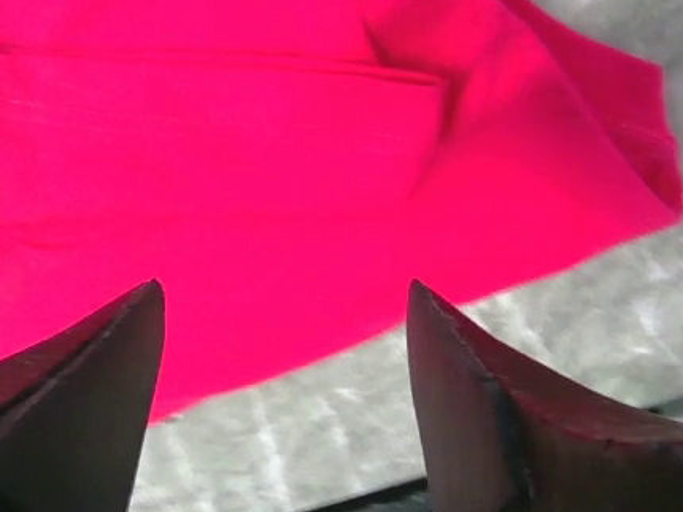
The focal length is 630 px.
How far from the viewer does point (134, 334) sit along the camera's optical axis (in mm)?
125

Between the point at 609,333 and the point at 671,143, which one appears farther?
the point at 609,333

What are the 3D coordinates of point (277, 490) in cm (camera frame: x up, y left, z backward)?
(-11.1, 3.1, -30.2)

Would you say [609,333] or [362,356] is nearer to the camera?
[609,333]

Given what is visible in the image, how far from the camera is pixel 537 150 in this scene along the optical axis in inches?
8.03

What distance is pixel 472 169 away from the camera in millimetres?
212

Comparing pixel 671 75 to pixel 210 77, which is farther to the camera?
pixel 210 77

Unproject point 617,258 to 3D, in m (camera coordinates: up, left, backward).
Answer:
(-0.001, -0.093, -0.216)

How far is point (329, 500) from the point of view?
0.295 metres

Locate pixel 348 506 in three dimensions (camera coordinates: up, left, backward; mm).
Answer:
(-115, -3, -294)

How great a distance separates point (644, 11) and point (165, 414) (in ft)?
0.815

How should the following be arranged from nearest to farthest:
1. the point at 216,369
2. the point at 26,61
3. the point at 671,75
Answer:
1. the point at 671,75
2. the point at 26,61
3. the point at 216,369

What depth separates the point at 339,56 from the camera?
0.683ft

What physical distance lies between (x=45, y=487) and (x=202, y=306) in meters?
0.183

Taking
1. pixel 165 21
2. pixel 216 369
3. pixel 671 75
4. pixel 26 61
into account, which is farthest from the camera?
pixel 216 369

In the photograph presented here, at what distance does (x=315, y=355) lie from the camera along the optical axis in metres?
0.263

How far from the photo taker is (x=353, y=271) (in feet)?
0.788

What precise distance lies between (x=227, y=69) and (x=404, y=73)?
0.064 meters

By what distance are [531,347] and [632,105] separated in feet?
0.306

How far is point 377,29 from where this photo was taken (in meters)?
0.202

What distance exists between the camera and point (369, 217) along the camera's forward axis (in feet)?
0.751

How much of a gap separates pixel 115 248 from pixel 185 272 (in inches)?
1.34

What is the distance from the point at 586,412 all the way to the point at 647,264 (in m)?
0.155
